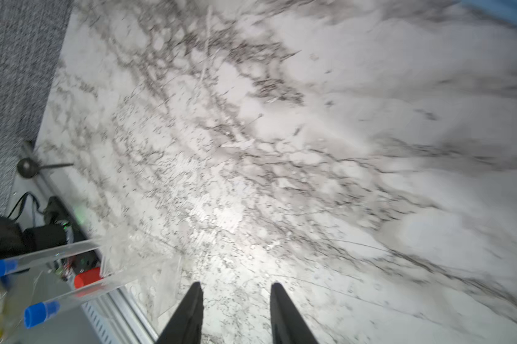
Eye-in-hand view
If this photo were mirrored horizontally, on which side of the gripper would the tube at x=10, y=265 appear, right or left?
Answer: right
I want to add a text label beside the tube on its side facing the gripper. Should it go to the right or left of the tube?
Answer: right
